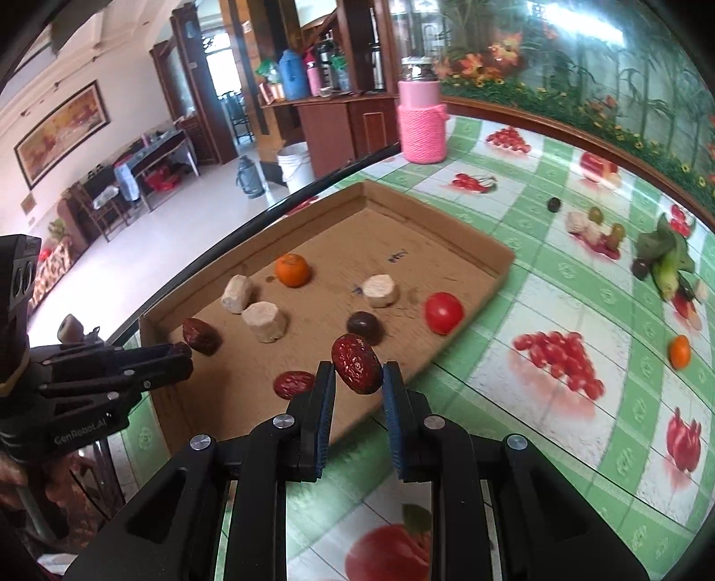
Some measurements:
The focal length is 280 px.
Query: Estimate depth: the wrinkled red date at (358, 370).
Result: 4.6 in.
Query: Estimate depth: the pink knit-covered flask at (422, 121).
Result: 13.8 in.
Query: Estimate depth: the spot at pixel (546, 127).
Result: 28.0 in.
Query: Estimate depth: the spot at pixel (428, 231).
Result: 10.9 in.
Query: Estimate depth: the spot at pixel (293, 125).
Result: 70.2 in.
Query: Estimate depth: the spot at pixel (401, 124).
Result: 15.0 in.
